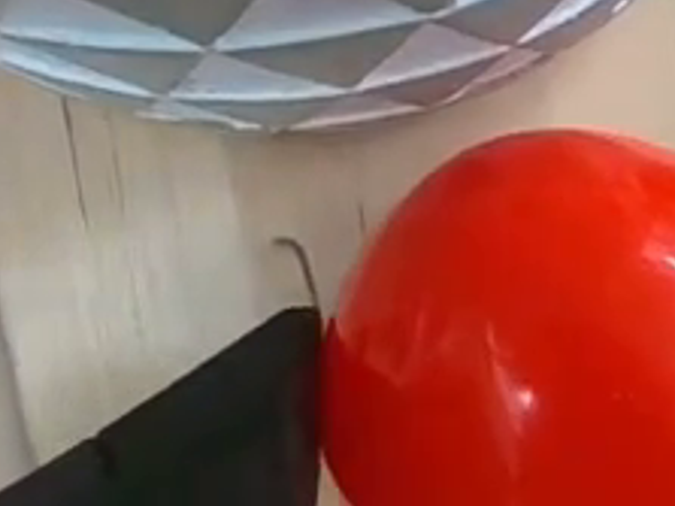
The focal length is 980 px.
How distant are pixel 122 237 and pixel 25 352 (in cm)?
1.9

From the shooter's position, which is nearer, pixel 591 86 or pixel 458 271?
pixel 458 271

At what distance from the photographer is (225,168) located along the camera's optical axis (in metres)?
0.14

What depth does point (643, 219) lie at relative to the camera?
0.09 metres

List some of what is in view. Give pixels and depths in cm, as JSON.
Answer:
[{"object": "red tomato", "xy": [585, 392], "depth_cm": 8.3}]

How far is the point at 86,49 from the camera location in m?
0.08

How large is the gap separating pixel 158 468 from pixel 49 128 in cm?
7.8

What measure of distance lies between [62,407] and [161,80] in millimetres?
62

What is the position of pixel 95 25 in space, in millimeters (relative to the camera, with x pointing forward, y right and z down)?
(75, -17, -17)

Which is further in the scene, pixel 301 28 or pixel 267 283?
pixel 267 283

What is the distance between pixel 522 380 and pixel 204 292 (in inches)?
2.38

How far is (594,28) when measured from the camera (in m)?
0.12

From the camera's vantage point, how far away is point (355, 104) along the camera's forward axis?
0.10 m

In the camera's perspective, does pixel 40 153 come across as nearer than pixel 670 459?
No

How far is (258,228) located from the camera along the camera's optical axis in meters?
0.14

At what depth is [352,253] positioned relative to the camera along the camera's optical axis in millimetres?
134

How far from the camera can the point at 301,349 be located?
0.317ft

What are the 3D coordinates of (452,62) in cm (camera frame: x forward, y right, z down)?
(9.4, 1.1, -1.8)
